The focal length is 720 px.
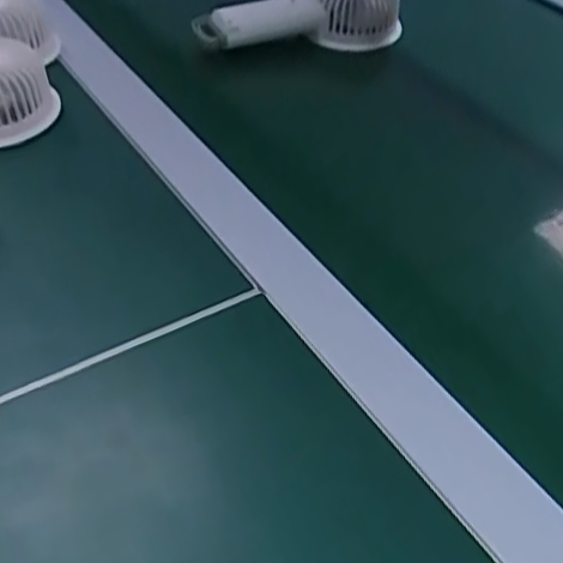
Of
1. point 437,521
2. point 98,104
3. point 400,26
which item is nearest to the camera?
point 98,104

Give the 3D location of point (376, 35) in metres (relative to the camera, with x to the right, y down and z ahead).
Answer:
(0.079, -0.204, 0.599)

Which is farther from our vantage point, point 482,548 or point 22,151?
point 482,548

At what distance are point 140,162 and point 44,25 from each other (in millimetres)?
112

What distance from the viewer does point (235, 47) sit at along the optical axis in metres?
0.554

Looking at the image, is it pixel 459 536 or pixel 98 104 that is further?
pixel 459 536

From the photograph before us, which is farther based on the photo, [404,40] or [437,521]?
[404,40]

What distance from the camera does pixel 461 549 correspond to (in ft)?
1.808

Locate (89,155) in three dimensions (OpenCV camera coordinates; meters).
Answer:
(-0.139, -0.091, 0.522)

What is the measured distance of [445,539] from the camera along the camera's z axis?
1.801 feet

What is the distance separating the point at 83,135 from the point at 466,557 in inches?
16.81

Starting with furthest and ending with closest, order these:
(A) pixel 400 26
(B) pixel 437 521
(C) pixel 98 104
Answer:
1. (A) pixel 400 26
2. (B) pixel 437 521
3. (C) pixel 98 104

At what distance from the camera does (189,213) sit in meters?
0.607

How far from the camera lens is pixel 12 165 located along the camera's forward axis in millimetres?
489

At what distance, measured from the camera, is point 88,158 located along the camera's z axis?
524 millimetres

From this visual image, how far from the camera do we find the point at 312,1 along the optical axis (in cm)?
58.4

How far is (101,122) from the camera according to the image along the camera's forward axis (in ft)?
1.631

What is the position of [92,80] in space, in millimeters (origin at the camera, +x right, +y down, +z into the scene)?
(-124, -132, 475)

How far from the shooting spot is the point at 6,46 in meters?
0.520

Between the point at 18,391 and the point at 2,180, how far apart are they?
0.198 m

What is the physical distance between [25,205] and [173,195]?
0.126 metres

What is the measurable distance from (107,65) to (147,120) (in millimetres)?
64

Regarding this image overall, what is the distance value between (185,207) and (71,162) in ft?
0.365
